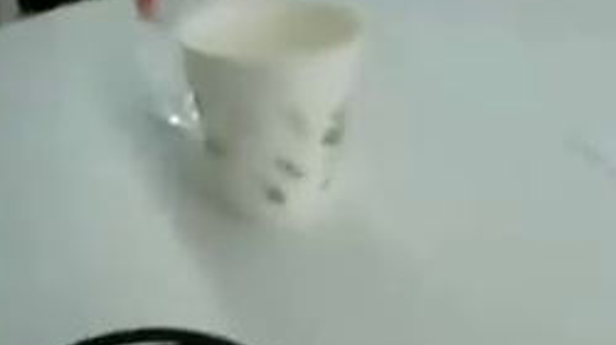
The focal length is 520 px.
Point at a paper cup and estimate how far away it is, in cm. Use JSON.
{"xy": [272, 65], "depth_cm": 17.2}
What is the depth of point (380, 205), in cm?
23.3
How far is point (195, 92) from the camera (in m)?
0.191
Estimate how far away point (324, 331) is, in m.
0.179
